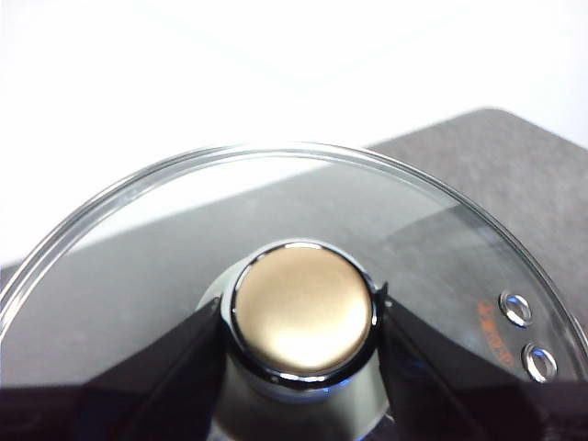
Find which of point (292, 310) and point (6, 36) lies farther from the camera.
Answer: point (6, 36)
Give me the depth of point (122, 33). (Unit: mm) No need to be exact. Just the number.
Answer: 564
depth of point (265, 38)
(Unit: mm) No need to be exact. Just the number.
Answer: 671
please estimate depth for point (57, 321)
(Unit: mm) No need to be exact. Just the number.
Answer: 592
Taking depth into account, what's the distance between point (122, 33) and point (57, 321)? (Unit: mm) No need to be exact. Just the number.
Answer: 408
